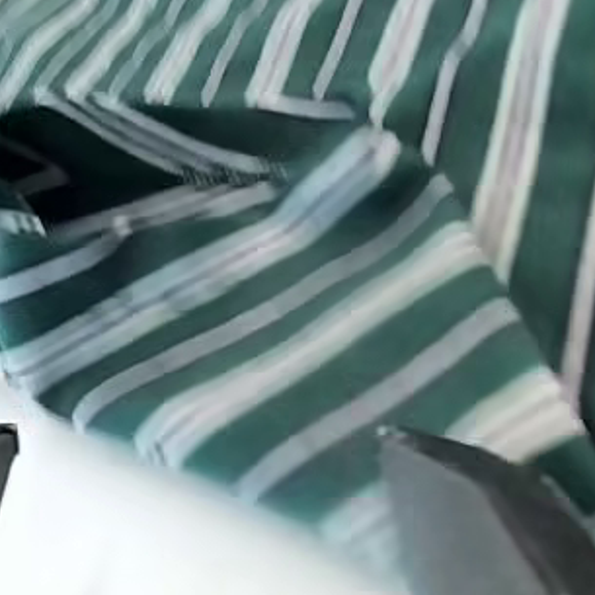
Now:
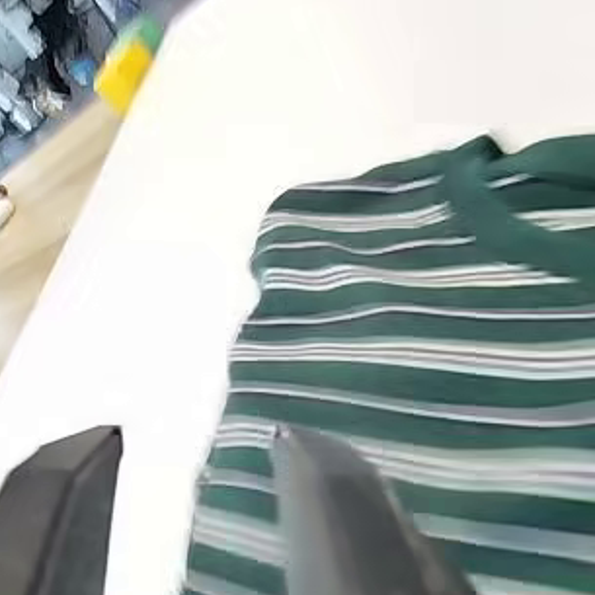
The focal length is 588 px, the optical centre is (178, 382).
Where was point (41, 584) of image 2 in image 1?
on the gripper
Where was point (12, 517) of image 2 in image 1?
on the gripper
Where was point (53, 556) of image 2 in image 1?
on the gripper
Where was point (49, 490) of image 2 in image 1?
on the gripper
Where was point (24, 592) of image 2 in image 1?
on the gripper
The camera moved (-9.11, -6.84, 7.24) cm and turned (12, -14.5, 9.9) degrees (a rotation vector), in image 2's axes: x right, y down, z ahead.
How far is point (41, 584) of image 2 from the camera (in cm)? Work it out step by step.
Same point in image 1: it moves with the camera, so can't triangulate
Depth: about 6.1 cm
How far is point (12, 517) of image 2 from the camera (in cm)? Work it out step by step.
Same point in image 1: it moves with the camera, so can't triangulate
Depth: about 6.8 cm
